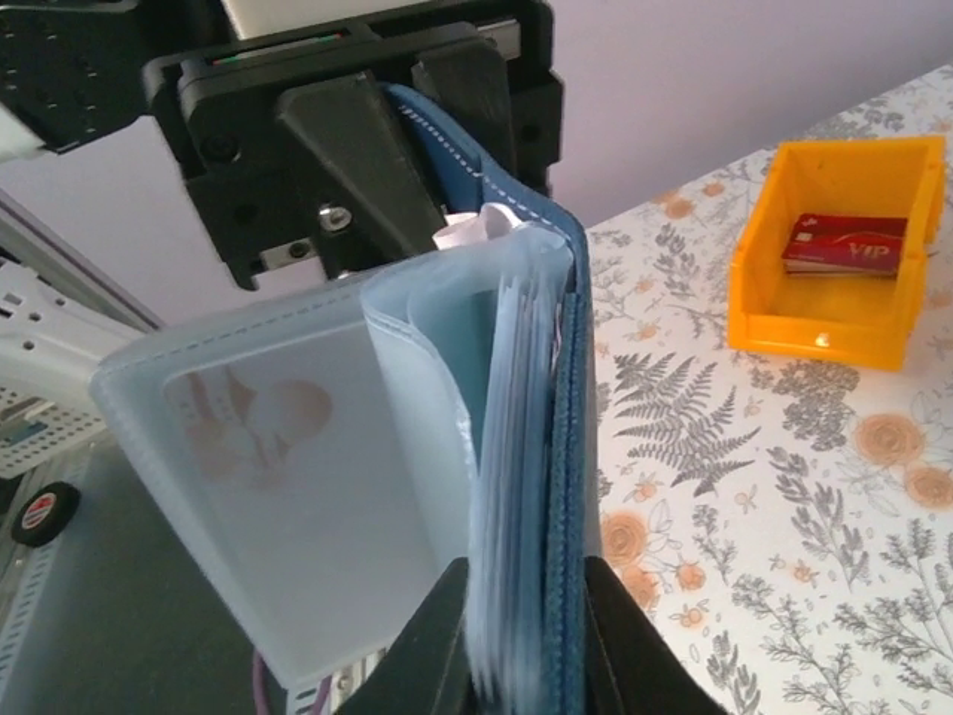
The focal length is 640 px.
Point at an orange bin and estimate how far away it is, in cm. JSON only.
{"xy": [886, 170], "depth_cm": 49.6}
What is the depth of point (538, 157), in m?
0.195
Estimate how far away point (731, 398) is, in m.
0.497
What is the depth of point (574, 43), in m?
0.590
